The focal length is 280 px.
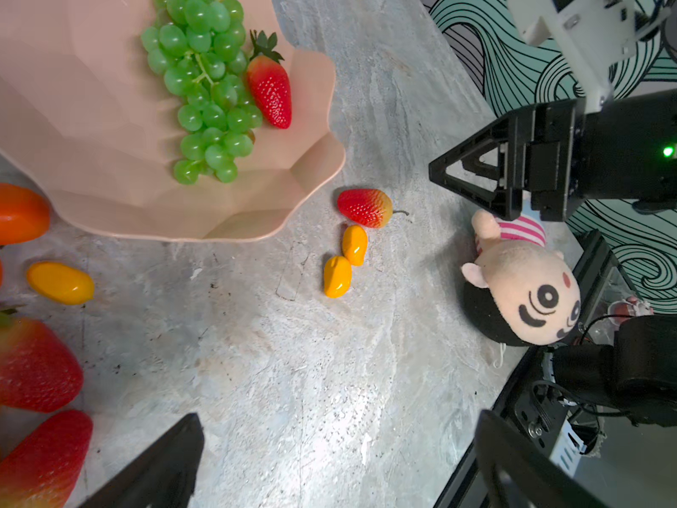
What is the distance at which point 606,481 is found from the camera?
0.351 m

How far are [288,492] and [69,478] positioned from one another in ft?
0.456

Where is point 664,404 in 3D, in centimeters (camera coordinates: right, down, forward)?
(28.4, 12.2, 24.3)

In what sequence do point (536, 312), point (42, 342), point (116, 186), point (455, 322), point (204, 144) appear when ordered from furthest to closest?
point (455, 322) > point (536, 312) > point (204, 144) > point (116, 186) > point (42, 342)

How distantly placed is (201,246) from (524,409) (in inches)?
14.91

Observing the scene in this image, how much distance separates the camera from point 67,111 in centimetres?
21.0

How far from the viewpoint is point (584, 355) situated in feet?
1.044

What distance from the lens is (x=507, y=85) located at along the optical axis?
53.5 cm

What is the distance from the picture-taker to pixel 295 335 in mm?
254

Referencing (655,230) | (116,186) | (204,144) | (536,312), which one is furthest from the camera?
(655,230)

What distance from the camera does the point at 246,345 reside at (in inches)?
9.27

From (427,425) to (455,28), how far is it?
0.639 metres

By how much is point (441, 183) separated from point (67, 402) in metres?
0.305

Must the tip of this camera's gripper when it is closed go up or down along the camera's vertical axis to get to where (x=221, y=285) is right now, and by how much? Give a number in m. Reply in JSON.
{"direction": "up", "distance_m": 0.028}

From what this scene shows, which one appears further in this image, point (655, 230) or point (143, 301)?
point (655, 230)

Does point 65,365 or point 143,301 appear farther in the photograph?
point 143,301

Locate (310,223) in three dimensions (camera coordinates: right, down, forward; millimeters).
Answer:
(-29, -29, 293)

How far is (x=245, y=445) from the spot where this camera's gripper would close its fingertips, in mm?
164

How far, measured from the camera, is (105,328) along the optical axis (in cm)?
20.3

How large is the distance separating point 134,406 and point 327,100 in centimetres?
27.9

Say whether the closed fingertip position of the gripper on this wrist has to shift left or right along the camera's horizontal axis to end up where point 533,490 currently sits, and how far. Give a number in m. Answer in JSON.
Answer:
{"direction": "right", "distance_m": 0.046}

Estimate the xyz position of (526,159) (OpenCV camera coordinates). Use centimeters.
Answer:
(11.9, -5.6, 18.2)

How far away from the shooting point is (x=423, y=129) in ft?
1.340

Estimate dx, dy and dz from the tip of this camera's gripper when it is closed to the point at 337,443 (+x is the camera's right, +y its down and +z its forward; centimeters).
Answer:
(0.0, 10.0, 14.9)

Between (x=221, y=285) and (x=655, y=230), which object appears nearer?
(x=221, y=285)

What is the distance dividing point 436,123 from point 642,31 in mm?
269

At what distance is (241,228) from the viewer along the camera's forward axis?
20.7 cm
